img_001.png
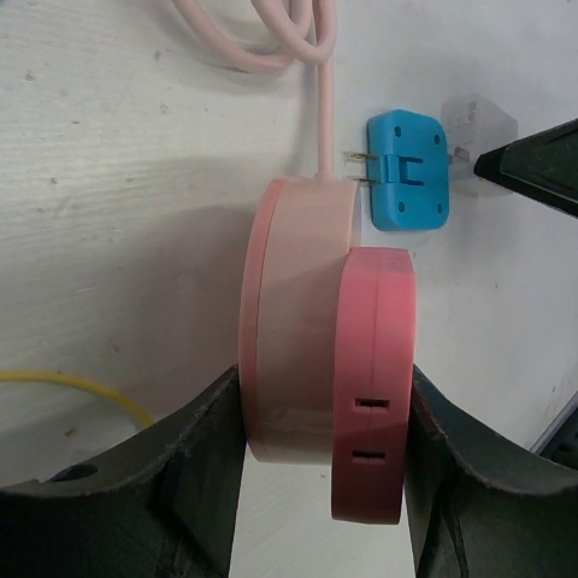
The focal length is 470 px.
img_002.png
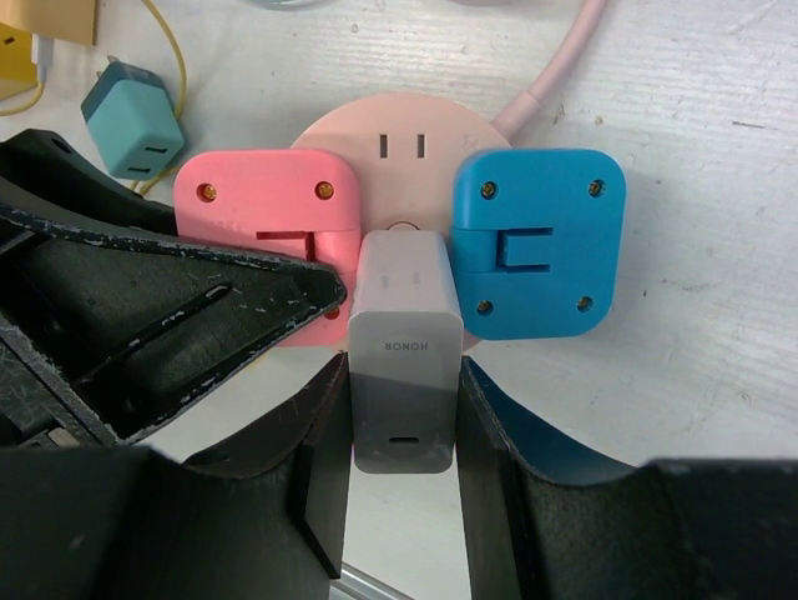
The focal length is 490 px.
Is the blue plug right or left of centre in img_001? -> right
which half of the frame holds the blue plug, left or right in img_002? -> left
